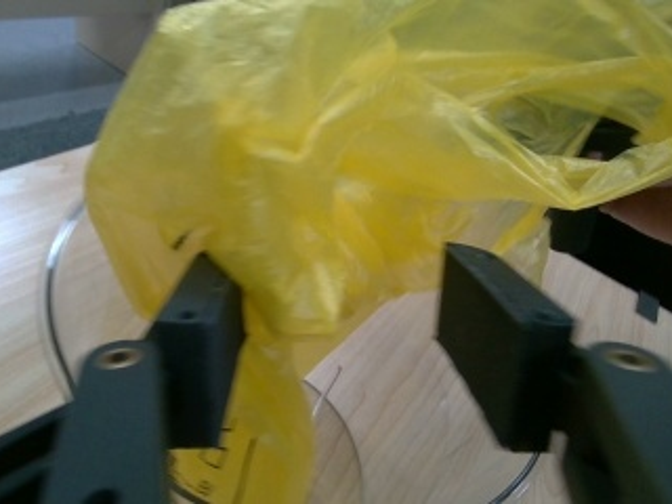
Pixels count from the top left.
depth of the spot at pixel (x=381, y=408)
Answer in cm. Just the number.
30.6
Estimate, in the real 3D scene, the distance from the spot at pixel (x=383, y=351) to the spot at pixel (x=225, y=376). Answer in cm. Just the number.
27.5
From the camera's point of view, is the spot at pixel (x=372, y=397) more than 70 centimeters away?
No.
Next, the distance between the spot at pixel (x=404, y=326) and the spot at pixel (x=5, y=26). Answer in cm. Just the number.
237.8
